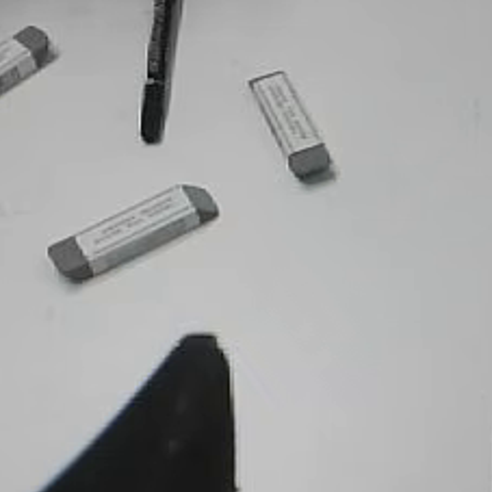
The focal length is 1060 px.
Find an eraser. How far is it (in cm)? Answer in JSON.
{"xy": [183, 211], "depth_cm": 39.3}
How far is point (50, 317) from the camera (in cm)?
37.7
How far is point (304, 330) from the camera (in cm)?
37.2
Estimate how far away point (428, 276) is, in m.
0.385
